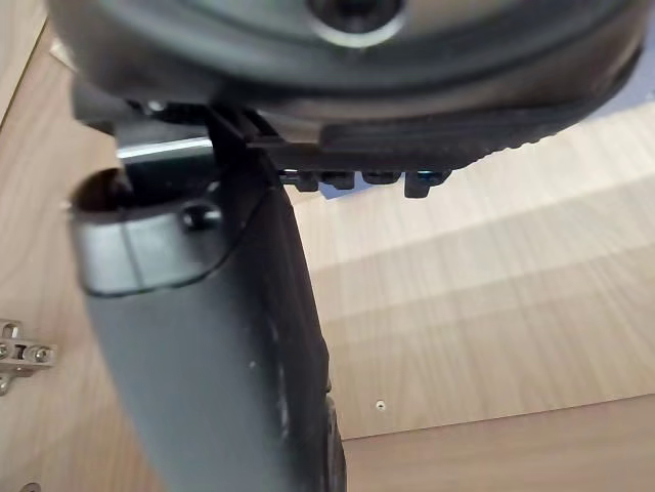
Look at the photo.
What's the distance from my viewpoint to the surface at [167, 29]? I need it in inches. 1.6
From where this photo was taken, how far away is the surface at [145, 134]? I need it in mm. 52
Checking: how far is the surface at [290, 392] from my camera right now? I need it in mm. 60
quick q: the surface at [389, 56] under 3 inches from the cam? Yes
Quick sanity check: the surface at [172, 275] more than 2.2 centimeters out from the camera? Yes
